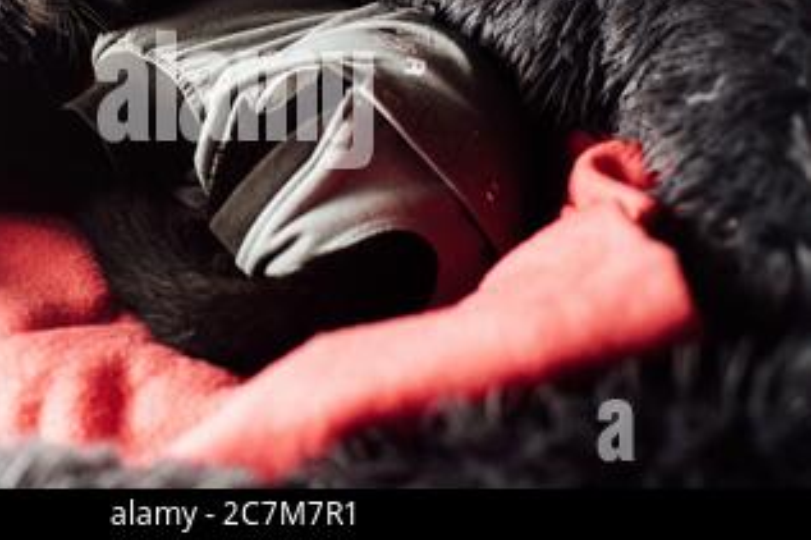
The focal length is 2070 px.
Estimate the distance that separates the black cat at (65, 162) and the gray clothing on cat at (321, 126). Reply in plain English. -> Roughly 15.8 centimeters.
